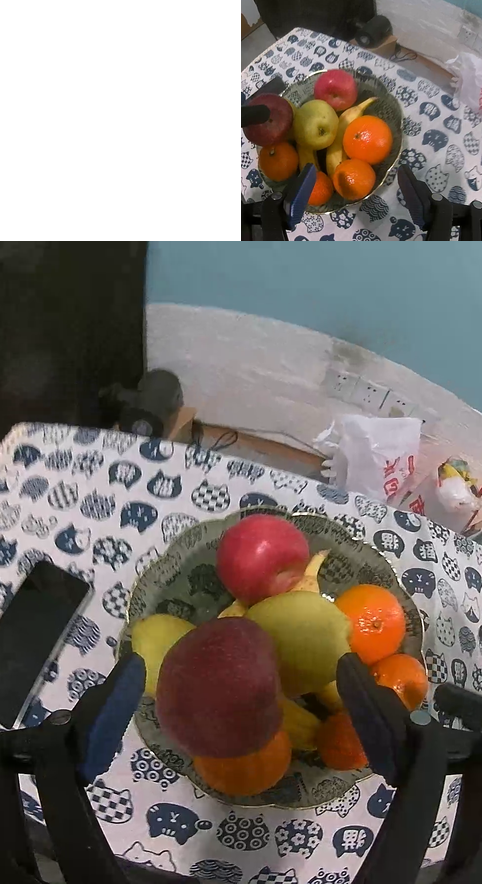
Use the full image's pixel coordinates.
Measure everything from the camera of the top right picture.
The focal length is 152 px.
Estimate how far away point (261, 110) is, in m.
0.122
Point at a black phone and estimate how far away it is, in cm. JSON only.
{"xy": [272, 86], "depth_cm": 33.4}
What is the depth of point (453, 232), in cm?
15.7
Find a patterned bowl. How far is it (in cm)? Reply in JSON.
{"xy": [396, 114], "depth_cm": 20.4}
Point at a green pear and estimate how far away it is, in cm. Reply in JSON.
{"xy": [316, 124], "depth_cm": 16.8}
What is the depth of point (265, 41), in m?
1.324
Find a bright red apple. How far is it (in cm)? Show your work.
Position in the image: (335, 90)
Endpoints: (318, 77), (356, 100)
Span in pixels = sqrt((356 - 318)^2 + (100 - 77)^2) = 44 px
Actual span: about 7.0 cm
Distance = focal length * actual span / span in pixels = 152 * 7.0 / 44 = 24.2 cm
